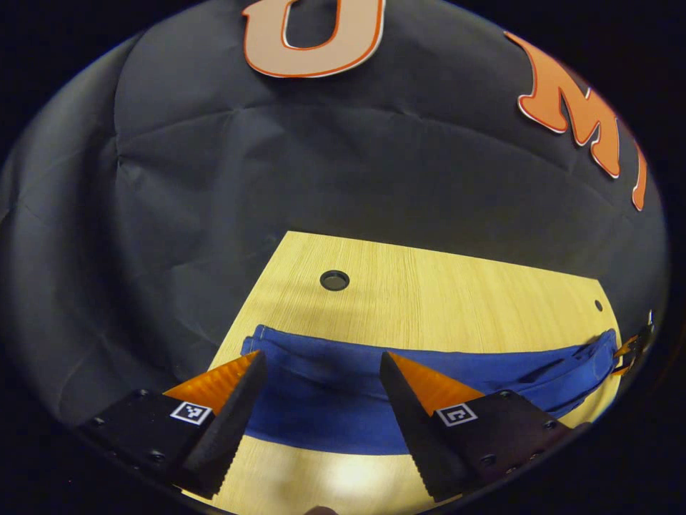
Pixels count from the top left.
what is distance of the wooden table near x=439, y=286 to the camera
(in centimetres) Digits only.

46.6

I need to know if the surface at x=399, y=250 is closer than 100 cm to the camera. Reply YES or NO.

YES

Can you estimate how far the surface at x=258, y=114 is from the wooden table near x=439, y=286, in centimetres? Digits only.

51.9

